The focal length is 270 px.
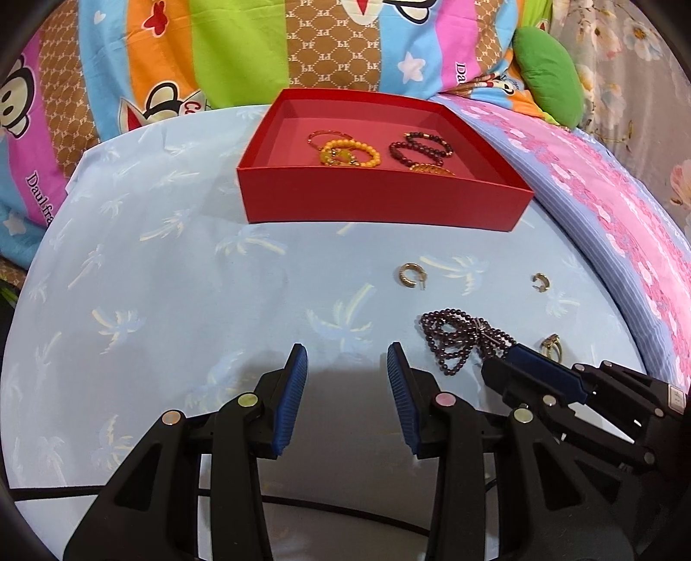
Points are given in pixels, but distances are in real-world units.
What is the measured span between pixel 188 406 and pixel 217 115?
374 mm

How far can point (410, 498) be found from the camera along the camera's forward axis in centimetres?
9.5

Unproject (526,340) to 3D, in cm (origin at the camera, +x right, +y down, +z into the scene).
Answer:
(12.7, 4.2, 15.2)

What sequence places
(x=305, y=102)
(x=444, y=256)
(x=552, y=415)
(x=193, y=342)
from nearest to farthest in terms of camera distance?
(x=552, y=415) → (x=193, y=342) → (x=444, y=256) → (x=305, y=102)

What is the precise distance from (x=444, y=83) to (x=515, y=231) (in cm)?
34.7

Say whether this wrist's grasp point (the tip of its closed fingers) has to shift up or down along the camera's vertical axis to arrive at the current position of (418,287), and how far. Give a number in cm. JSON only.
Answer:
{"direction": "up", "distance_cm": 3.0}

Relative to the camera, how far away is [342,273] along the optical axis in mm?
173

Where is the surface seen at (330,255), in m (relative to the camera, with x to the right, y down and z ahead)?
(-0.011, -0.017, 0.180)

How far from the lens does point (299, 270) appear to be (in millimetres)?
171

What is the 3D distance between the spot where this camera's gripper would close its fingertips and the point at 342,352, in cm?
1.1

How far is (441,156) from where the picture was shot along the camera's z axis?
29.4 centimetres

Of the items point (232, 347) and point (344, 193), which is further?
point (344, 193)

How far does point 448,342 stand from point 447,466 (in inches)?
4.11

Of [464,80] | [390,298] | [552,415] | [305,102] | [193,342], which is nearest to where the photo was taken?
[552,415]

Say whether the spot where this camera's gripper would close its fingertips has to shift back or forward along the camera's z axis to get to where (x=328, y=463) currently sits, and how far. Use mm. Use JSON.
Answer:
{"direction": "back", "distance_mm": 25}

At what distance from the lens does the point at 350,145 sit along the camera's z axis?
10.81 inches

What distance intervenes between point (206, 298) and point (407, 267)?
0.443ft

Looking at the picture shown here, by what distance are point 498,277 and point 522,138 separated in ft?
1.02

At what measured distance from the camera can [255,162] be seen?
19.8 centimetres

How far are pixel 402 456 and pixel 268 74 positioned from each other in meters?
0.45

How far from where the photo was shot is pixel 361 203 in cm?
18.6

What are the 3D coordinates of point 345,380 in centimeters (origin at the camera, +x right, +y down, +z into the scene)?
(0.0, 5.2, 13.2)

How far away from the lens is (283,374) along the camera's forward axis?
3.68 inches

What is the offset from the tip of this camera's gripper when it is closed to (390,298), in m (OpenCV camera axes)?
(0.028, -0.023, 0.033)

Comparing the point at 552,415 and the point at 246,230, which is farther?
the point at 246,230

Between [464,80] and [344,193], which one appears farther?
[464,80]

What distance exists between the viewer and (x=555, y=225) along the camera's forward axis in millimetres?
242
